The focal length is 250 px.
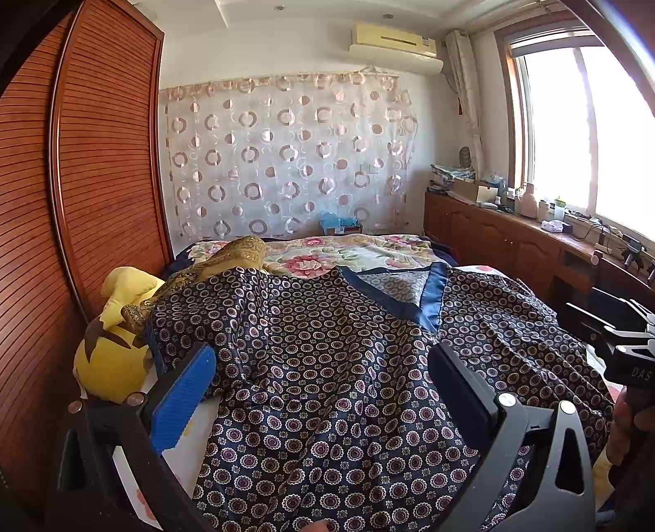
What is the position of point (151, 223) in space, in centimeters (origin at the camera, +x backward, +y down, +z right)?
(-98.5, -20.7, -82.8)

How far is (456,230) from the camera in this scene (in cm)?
175.5

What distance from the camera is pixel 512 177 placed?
1.462 metres

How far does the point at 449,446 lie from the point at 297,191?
200.0cm

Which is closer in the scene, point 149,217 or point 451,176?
point 149,217

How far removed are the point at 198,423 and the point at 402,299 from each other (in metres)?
0.338

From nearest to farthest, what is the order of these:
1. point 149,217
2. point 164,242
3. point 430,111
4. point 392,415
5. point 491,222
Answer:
point 392,415
point 149,217
point 164,242
point 491,222
point 430,111

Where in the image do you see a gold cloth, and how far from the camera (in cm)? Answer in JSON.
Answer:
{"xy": [228, 257], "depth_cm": 41.5}

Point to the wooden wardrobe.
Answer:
(80, 203)

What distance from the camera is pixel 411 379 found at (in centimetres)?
23.1

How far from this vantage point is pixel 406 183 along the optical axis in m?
2.040

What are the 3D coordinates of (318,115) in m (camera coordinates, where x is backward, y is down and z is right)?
(-1.759, -1.191, -0.067)

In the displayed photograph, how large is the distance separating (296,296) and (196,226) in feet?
6.242

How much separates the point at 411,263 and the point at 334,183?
112.2 cm

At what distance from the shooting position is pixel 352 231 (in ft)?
6.347

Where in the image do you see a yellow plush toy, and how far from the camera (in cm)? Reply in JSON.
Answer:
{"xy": [112, 340], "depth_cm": 36.2}

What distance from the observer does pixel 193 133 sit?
164.4cm

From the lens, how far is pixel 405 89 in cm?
172.4

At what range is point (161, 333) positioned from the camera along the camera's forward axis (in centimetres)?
24.8

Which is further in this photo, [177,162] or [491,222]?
[177,162]
